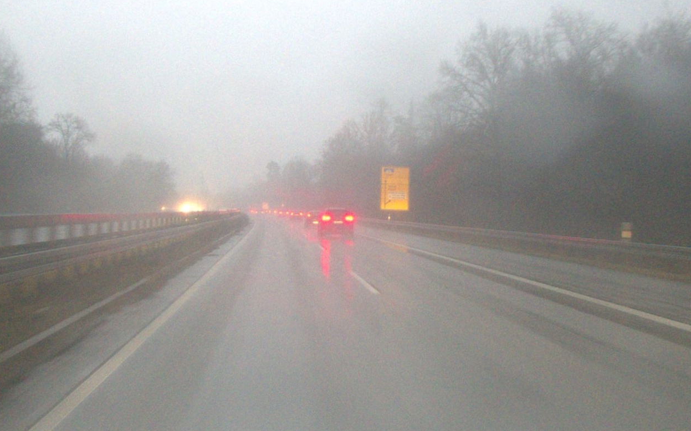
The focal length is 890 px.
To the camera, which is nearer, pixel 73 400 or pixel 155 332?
pixel 73 400

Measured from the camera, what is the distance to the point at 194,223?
4092 centimetres

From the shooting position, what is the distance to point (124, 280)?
17525mm

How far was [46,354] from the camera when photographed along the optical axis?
30.2 ft

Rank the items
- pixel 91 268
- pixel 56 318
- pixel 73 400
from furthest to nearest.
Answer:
pixel 91 268 > pixel 56 318 > pixel 73 400

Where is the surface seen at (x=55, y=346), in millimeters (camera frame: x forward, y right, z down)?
(9532, -3135, 1347)

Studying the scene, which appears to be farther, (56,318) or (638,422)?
(56,318)

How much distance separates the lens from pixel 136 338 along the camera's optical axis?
1041cm

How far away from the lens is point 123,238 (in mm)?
21663

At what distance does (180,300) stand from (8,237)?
123 inches

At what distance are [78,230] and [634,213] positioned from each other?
16701 mm

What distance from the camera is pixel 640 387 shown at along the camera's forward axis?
8.00 meters

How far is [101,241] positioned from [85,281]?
312cm

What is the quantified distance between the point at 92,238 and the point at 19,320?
7.09 metres

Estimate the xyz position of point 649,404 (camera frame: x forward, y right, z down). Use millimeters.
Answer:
(7500, 2496, 1482)

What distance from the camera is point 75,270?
1659 cm

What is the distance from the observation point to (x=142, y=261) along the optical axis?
21.3 m

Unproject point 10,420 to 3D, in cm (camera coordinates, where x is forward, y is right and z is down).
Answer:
(640, -243, 142)

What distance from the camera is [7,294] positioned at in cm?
1240

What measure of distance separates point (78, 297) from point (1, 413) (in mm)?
6592

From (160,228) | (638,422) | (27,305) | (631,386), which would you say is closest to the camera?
(638,422)

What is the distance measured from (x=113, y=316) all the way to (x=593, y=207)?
33.4m
